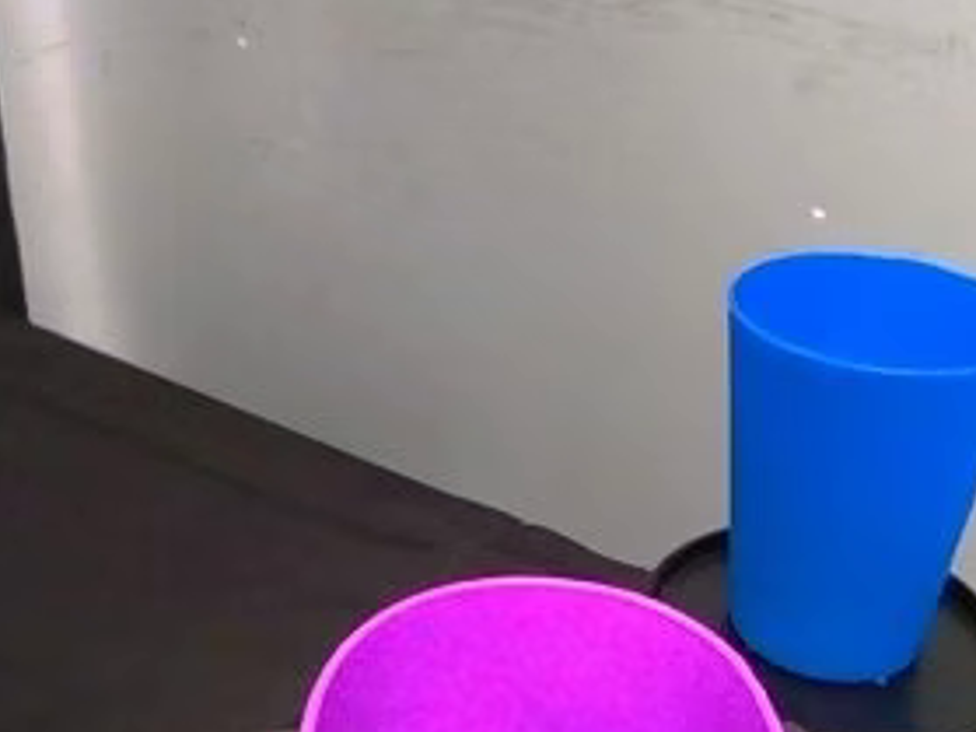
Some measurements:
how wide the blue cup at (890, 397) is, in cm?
5.1 centimetres

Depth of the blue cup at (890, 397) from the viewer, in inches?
10.4 inches

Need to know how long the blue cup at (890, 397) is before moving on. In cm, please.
9.6 centimetres

